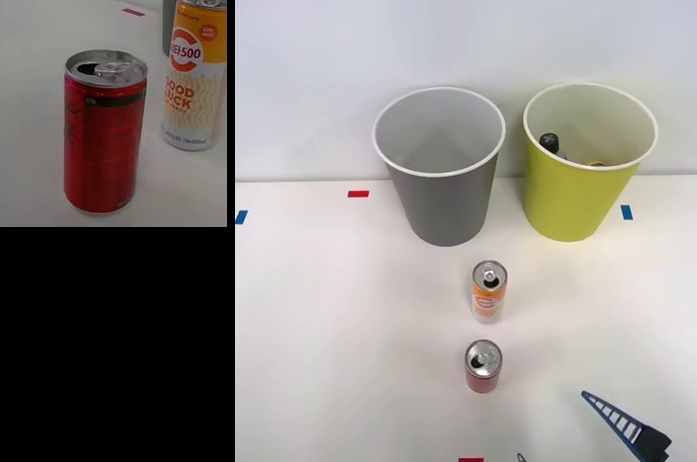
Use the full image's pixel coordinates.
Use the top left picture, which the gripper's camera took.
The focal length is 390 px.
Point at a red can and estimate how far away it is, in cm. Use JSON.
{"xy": [103, 131], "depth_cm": 23.6}
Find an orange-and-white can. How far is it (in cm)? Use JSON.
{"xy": [201, 69], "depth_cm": 30.8}
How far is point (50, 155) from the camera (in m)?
0.328
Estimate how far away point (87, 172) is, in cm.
25.2
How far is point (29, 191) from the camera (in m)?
0.288
